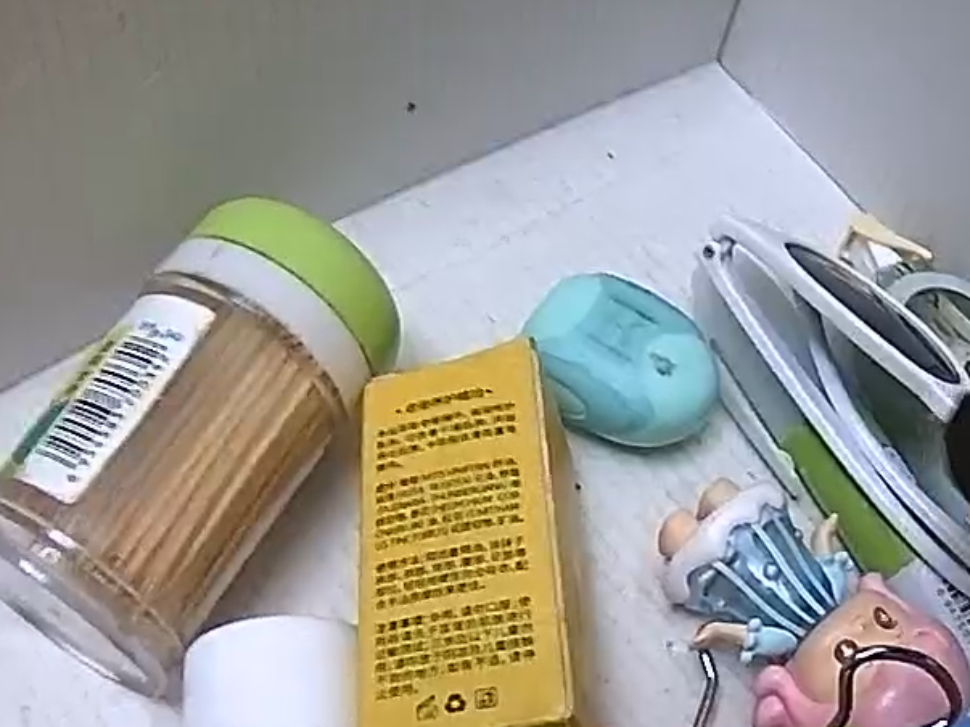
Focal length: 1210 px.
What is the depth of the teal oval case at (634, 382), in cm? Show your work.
True size ≈ 3.6 cm
Opposite edges: (588, 274), (663, 447)
Size in pixels = sqrt((663 - 588)^2 + (447 - 274)^2) = 189 px
Distance from the camera = focal length * true size / size in pixels = 1210 * 3.6 / 189 = 23.0 cm
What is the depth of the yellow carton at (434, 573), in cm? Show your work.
True size ≈ 3.2 cm
Opposite edges: (357, 582), (566, 558)
Size in pixels = sqrt((566 - 357)^2 + (582 - 558)^2) = 210 px
Distance from the camera = focal length * true size / size in pixels = 1210 * 3.2 / 210 = 18.4 cm
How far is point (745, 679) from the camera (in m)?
0.22
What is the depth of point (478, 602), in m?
0.18
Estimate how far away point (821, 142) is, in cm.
28.2
